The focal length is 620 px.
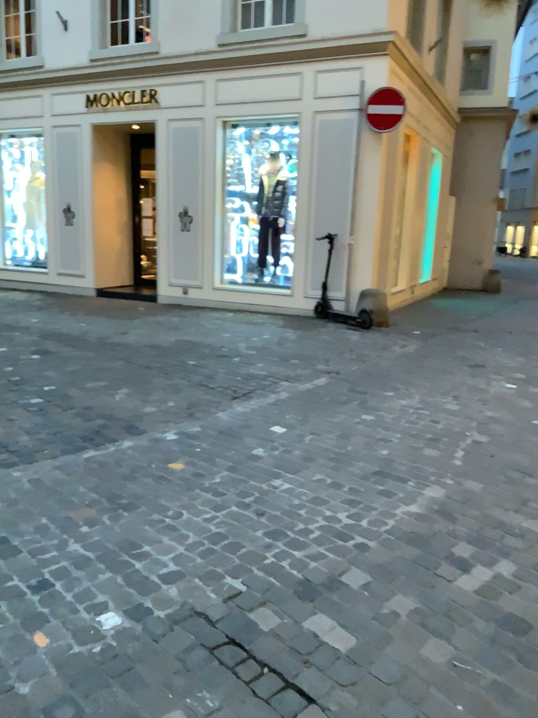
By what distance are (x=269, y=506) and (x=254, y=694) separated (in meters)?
1.19

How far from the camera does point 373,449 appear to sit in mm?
3721

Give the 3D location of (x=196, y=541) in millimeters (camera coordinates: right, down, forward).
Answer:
(-300, 760, 2574)

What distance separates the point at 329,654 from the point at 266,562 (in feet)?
1.77

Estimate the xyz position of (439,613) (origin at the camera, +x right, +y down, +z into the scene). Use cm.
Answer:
(59, 89, 216)

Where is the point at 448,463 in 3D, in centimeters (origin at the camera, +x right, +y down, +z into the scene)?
(101, 59, 350)

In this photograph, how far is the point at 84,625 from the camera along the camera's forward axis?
79.7 inches

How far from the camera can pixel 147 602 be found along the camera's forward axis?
2.16 m

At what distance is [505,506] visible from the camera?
297 cm

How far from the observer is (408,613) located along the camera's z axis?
2.15 meters

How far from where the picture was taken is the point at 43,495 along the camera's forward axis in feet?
9.88

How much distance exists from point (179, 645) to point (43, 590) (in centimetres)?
59

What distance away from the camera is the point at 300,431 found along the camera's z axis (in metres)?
4.04

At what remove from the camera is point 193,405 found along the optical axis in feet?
15.0

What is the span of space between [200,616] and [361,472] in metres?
1.49

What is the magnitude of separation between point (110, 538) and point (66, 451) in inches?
45.6

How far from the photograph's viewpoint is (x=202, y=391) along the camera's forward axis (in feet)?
16.3

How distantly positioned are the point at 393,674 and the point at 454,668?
20 centimetres
